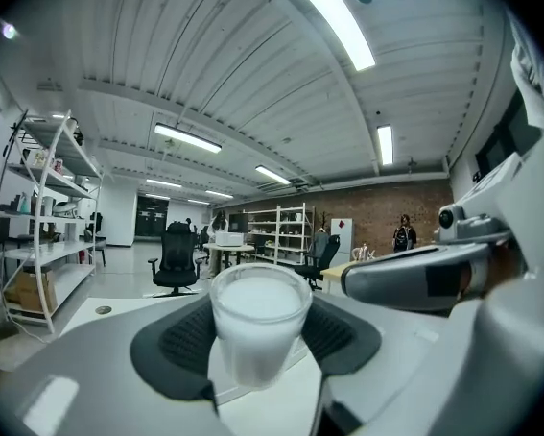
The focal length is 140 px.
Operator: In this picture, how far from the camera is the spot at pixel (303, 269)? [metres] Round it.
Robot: 1.86 metres
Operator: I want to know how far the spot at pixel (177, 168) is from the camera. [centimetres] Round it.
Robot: 295 centimetres
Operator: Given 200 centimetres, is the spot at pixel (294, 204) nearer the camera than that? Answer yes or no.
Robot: No
